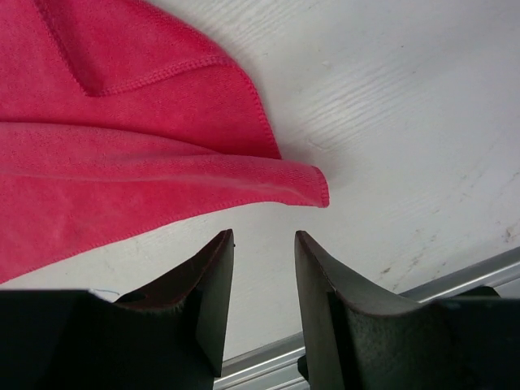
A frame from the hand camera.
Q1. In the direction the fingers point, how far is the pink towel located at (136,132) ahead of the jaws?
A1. About 0.102m along the axis.

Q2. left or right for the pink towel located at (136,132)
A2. Left!

